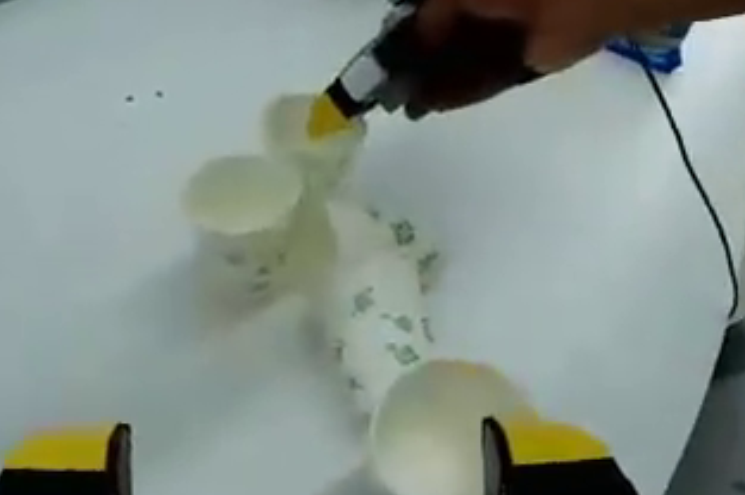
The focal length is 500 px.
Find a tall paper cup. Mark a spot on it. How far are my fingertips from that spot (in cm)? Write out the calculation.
Where the fingertips would meet: at (291, 385), depth ≈ 12.4 cm
Tall paper cup: at (377, 334), depth ≈ 25.7 cm
Ahead = object depth − fingertip depth = 25.7 − 12.4 = 13.3 cm
Right of the fingertips ≈ 4.3 cm
Down from the fingertips ≈ 2.5 cm
Straight-line distance = √(ahead² + right² + down²) = √(13.3² + 4.3² + 2.5²) = 14.2 cm
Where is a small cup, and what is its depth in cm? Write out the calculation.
Position in the image: (324, 158)
Edge pixels: (263, 119), (348, 166)
Size in pixels = √((348 − 263)² + (166 − 119)²) = 97 px
Actual size ≈ 7.1 cm
Depth = focal length × actual size / size in pixels = 500 × 7.1 / 97 = 36.6 cm
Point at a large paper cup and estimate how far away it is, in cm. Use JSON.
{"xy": [424, 429], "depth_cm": 19.4}
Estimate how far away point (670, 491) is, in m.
0.227
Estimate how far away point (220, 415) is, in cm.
27.7
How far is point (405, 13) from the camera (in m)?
0.280
